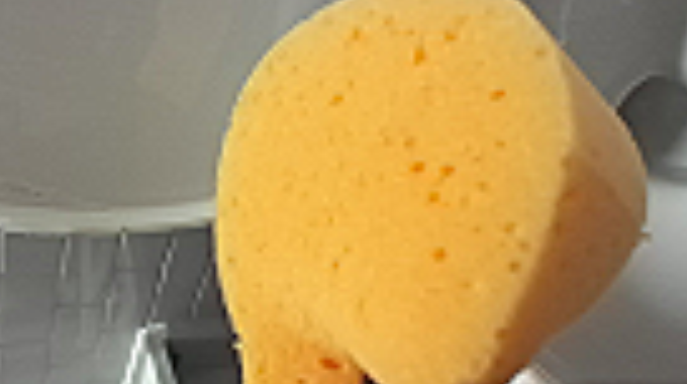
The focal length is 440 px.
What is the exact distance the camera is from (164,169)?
1.071 ft

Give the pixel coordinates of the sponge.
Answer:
(426,199)

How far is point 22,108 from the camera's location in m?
0.28

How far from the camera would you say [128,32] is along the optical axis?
27.7cm

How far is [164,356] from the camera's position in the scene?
0.81 meters

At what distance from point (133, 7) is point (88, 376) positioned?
0.83 meters

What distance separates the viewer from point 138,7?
272 mm

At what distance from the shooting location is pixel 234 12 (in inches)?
11.59

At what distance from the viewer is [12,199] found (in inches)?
11.50

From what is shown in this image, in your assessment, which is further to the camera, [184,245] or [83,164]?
[184,245]

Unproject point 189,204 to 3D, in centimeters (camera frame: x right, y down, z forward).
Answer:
(-12.1, 1.0, 34.3)

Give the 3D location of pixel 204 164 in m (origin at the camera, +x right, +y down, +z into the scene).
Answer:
(-0.107, -0.021, 0.337)

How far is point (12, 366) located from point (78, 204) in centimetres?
63.6

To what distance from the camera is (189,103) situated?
313mm

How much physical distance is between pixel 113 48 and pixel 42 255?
50.8 cm

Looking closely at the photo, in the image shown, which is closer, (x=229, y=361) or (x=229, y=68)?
(x=229, y=68)

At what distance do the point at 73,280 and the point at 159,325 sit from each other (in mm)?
211

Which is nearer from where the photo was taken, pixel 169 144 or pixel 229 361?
pixel 169 144
